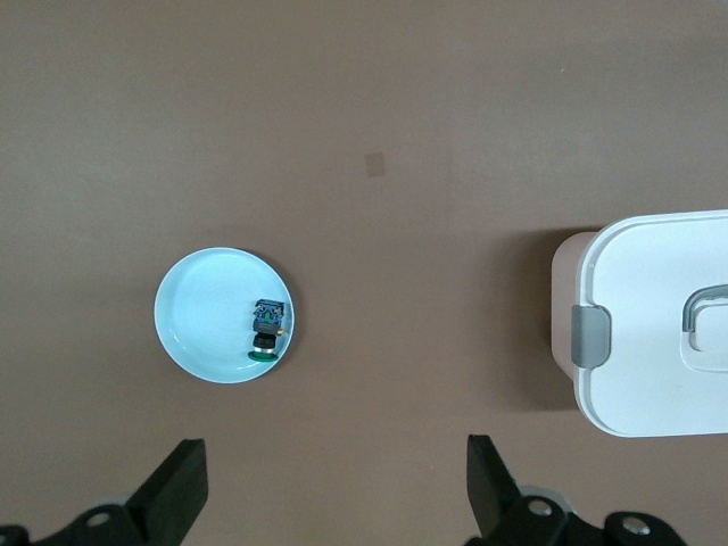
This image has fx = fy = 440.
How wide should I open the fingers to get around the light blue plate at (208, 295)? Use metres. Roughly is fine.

About 0.18 metres

